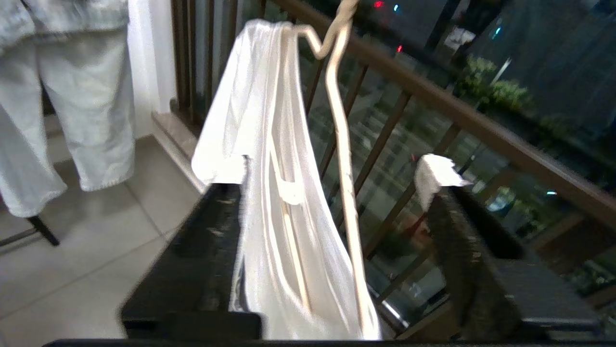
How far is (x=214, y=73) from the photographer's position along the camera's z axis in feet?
3.25

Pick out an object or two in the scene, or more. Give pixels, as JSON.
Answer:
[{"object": "tiled floor", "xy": [96, 241]}]

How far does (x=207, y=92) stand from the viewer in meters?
1.06
